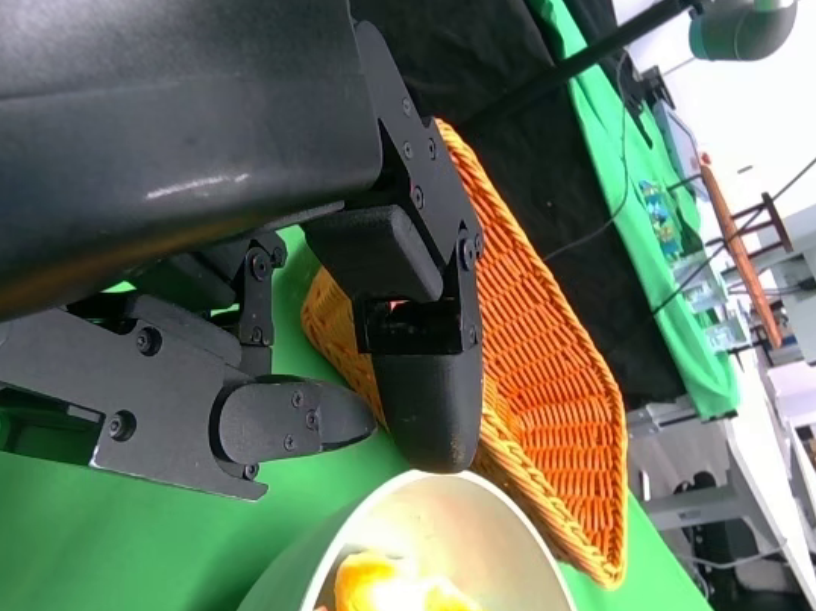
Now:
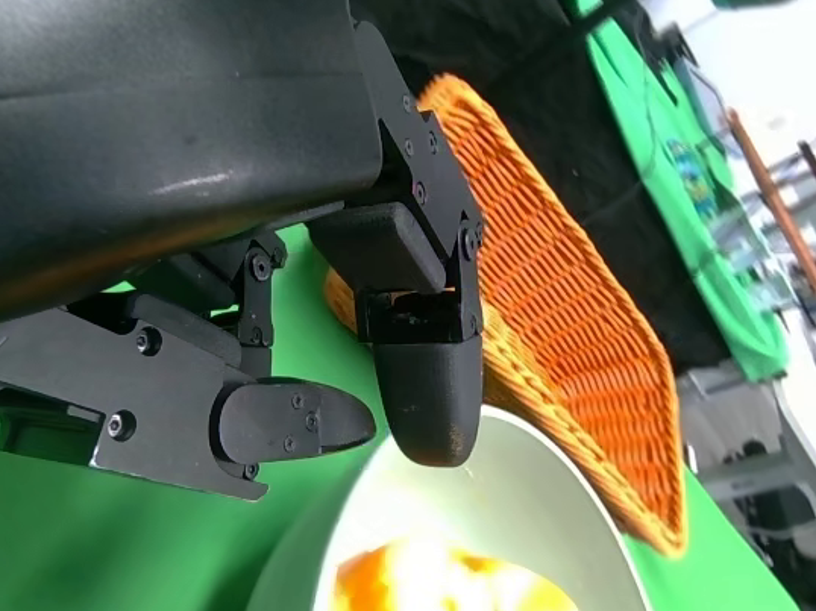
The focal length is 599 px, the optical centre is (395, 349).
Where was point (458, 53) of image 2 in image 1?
[447, 82]
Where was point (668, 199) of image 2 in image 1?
[636, 238]
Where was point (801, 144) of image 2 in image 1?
[764, 195]
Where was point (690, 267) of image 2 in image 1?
[653, 305]
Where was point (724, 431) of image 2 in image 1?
[678, 461]
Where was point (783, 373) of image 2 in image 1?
[733, 413]
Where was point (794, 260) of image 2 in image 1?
[751, 302]
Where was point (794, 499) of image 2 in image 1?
[738, 531]
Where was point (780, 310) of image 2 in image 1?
[735, 350]
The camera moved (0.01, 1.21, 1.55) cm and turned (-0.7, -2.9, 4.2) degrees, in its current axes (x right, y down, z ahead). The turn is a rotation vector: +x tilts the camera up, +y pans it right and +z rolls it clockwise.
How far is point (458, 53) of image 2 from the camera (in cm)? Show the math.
Match in image 1: (447, 82)
Lens distortion: small
Corrected for the turn = (447, 82) rotated by (0.7, 2.9, -4.2) degrees = (458, 68)
Parallax in y = 68 − 53 = 15 px
Pixels from centre = 68 − 349 = -281 px
Depth = (focal length × move down − pixels from centre × move ahead) / parallax = (599 × 1.21 − (-281) × 1.55) / 15 = (724.79 − (-435.55)) / 15 = 1160.34 / 15 = 77.4 cm
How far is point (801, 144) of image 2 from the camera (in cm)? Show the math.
Match in image 1: (764, 195)
Lens distortion: small
Corrected for the turn = (764, 195) rotated by (0.7, 2.9, -4.2) degrees = (795, 153)
Parallax in y = 153 − 144 = 9 px, too small to triangulate
Depth ≈ 106.3 cm
